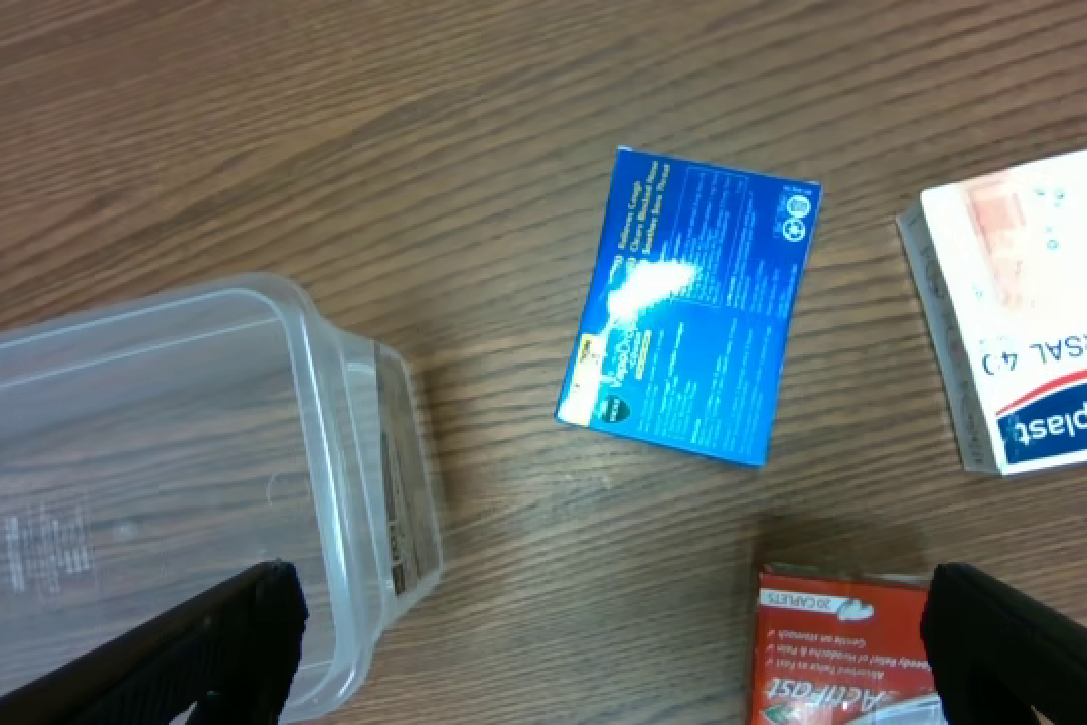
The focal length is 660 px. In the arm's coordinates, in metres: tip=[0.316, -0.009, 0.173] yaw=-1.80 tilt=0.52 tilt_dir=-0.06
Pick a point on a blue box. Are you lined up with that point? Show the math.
Blue box: at (711, 224)
Spot straight below the gripper: (647, 479)
Gap right in the picture ≈ 0.026 m
Gap up in the picture ≈ 0.100 m
Picture right, in the arm's axes = (cos(yaw), sin(yaw)) = (cos(-1.80), sin(-1.80)) = (-0.227, -0.974)
Picture up, in the arm's axes = (-sin(yaw), cos(yaw)) = (0.974, -0.227)
Move = gap right * picture right + gap up * picture up = 0.026 * (-0.227, -0.974) + 0.100 * (0.974, -0.227) = (0.091, -0.048) m
Target = tip + move = (0.316, -0.009) + (0.091, -0.048) = (0.407, -0.057) m
Length of the move = sqrt(0.091^2 + (-0.048)^2) = 0.103 m
Lined up (within 0.02 m)? 0.103 >= 0.02, so no
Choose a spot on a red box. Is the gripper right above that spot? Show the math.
Red box: at (840, 661)
Spot straight below the gripper: (647, 479)
Gap right in the picture ≈ 0.069 m
Gap up in the picture ≈ -0.060 m
Picture right, in the arm's axes = (cos(yaw), sin(yaw)) = (cos(-1.80), sin(-1.80)) = (-0.227, -0.974)
Picture up, in the arm's axes = (-sin(yaw), cos(yaw)) = (0.974, -0.227)
Move = gap right * picture right + gap up * picture up = 0.069 * (-0.227, -0.974) + (-0.060) * (0.974, -0.227) = (-0.074, -0.054) m
Target = tip + move = (0.316, -0.009) + (-0.074, -0.054) = (0.242, -0.063) m
Length of the move = sqrt((-0.074)^2 + (-0.054)^2) = 0.092 m
Lined up (within 0.02 m)? 0.092 >= 0.02, so no
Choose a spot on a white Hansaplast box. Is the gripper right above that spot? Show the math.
White Hansaplast box: at (1081, 371)
Spot straight below the gripper: (647, 479)
Gap right in the picture ≈ 0.153 m
Gap up in the picture ≈ 0.042 m
Picture right, in the arm's axes = (cos(yaw), sin(yaw)) = (cos(-1.80), sin(-1.80)) = (-0.227, -0.974)
Picture up, in the arm's axes = (-sin(yaw), cos(yaw)) = (0.974, -0.227)
Move = gap right * picture right + gap up * picture up = 0.153 * (-0.227, -0.974) + 0.042 * (0.974, -0.227) = (0.006, -0.159) m
Target = tip + move = (0.316, -0.009) + (0.006, -0.159) = (0.322, -0.168) m
Length of the move = sqrt(0.006^2 + (-0.159)^2) = 0.159 m
Lined up (within 0.02 m)? 0.159 >= 0.02, so no
